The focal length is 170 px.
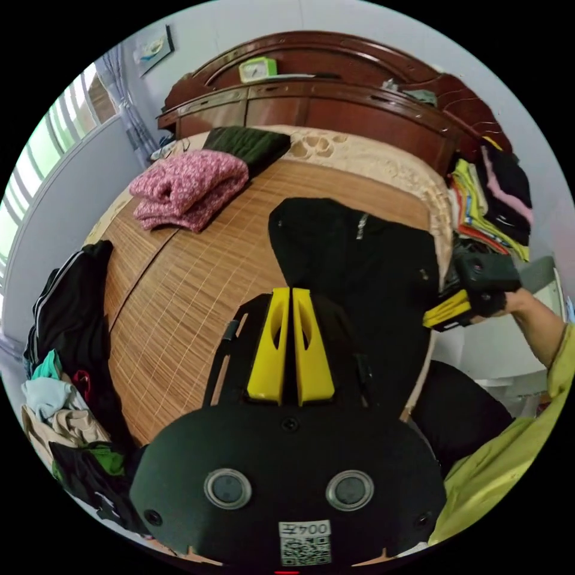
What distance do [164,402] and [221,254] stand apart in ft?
1.52

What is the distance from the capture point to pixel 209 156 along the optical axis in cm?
44.4

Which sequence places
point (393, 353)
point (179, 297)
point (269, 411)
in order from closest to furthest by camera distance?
point (269, 411), point (393, 353), point (179, 297)

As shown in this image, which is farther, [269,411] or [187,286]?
[187,286]

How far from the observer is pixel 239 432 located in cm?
4.3

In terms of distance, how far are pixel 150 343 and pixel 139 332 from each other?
0.07 meters

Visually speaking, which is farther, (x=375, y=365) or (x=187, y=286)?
(x=187, y=286)

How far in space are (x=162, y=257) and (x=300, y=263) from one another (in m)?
0.51

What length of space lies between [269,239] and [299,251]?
124mm

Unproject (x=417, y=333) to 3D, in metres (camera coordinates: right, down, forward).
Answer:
(0.303, 0.095, 0.324)

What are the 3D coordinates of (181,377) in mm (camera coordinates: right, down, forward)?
(-276, 217, 350)

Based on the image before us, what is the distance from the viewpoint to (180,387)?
1.111 feet

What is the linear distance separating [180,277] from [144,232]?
42.1 cm

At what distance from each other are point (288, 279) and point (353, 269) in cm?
15.8

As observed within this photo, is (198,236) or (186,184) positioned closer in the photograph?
(186,184)

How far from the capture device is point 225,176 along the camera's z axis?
0.50 meters

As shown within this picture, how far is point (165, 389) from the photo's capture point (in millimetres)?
333

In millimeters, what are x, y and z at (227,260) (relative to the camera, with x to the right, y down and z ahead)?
(-185, -97, 484)

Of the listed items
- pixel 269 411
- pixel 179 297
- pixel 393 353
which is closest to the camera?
pixel 269 411

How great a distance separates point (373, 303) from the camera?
1.159ft

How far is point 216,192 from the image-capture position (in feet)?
1.74

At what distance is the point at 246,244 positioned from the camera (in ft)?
1.65

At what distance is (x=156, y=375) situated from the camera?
348 mm
